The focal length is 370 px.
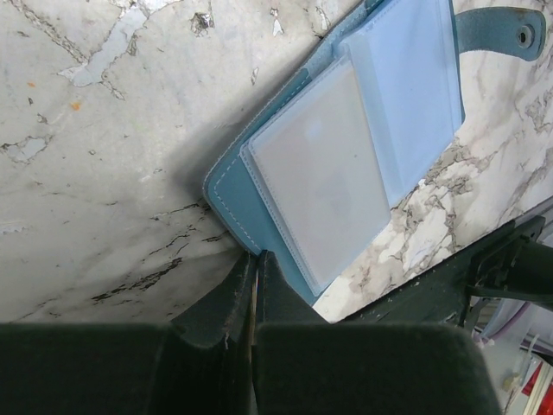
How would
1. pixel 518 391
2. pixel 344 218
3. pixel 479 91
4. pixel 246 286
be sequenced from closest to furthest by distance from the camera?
pixel 246 286, pixel 344 218, pixel 479 91, pixel 518 391

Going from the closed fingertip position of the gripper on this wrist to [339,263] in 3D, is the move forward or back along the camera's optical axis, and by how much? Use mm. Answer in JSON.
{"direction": "forward", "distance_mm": 31}

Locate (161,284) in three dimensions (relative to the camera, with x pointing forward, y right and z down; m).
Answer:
(0.128, -0.040, 0.027)

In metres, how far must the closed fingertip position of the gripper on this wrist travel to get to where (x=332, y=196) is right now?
0.042

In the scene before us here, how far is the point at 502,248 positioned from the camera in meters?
0.368

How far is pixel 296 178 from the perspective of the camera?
14.3 centimetres

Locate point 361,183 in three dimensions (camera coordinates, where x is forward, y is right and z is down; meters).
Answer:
(0.173, 0.039, -0.011)

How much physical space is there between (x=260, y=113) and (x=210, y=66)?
0.023 metres

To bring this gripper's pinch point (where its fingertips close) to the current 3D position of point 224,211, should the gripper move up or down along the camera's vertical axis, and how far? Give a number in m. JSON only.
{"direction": "up", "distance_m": 0.019}

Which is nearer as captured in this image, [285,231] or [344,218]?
[285,231]

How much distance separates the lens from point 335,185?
0.526ft

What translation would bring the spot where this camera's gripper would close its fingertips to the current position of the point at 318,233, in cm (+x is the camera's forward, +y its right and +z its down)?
(1.3, 2.5, -0.9)

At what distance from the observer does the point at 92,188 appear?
10.4cm

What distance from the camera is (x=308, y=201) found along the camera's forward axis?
0.151 meters

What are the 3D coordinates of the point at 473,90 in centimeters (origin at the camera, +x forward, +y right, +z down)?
(24.0, 12.7, -7.5)

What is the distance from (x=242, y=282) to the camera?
4.17 inches

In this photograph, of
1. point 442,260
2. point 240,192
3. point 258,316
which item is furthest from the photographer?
point 442,260

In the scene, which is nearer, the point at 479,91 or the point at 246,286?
the point at 246,286

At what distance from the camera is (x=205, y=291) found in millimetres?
142

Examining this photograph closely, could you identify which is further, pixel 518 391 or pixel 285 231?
pixel 518 391

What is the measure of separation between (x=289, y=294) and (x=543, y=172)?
441mm

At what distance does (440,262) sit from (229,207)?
0.224 meters

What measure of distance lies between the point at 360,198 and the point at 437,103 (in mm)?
70

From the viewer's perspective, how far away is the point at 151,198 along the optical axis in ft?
0.382

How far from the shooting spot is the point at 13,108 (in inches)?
3.41

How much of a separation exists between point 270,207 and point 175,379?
0.336 ft

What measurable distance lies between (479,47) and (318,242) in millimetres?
122
